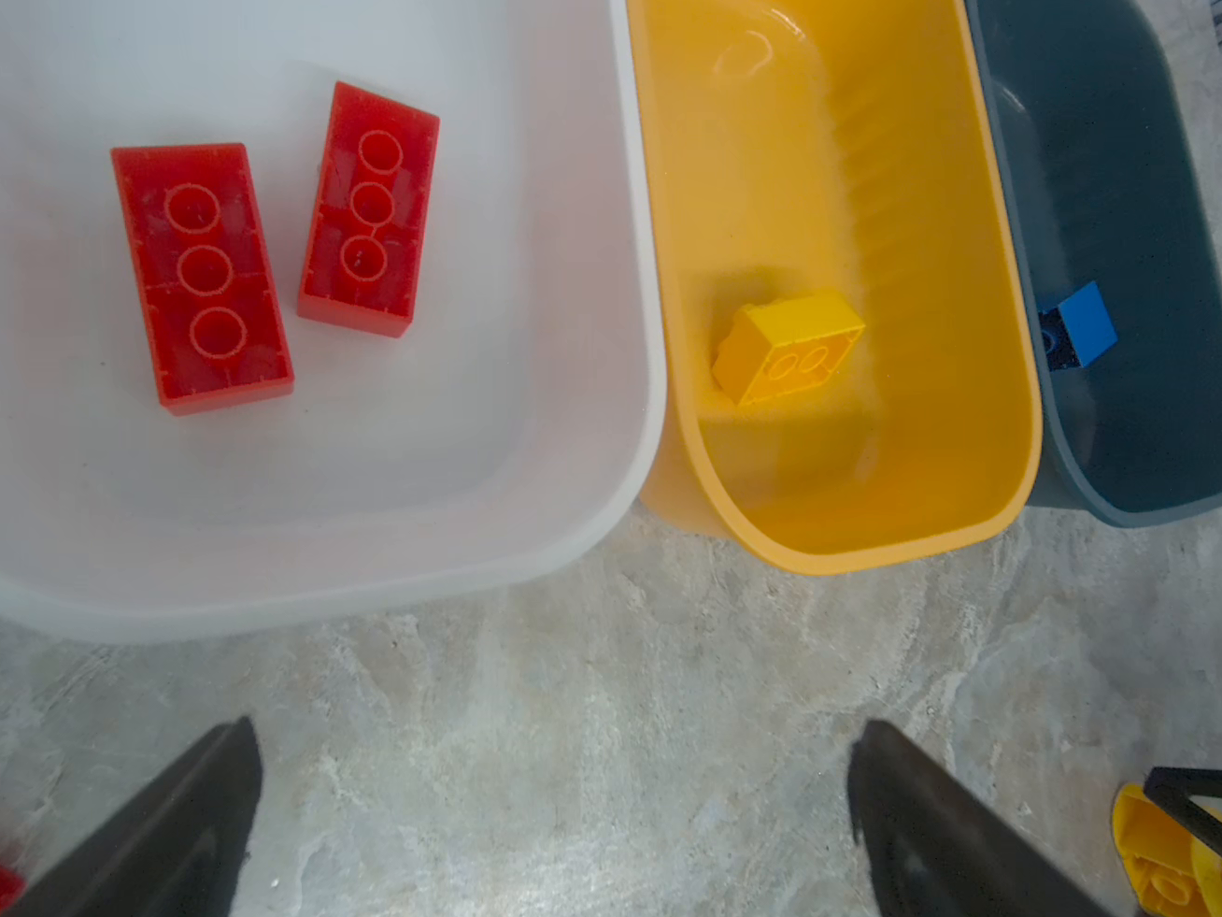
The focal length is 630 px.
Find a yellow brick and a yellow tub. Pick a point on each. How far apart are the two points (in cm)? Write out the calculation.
Yellow brick: pixel (787, 345), depth ≈ 22.6 cm
Yellow tub: pixel (885, 548), depth ≈ 19.2 cm
Offset in the image plane ≈ 6.3 cm
Depth offset = 22.6 − 19.2 = 3.4 cm
Straight-line distance = √(offset in the image plane² + depth offset²) = √(6.3² + 3.4²) = 7.2 cm
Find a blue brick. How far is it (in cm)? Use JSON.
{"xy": [1081, 322], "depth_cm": 31.2}
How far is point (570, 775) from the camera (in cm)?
21.0
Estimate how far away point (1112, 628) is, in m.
0.342
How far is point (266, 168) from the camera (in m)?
0.197
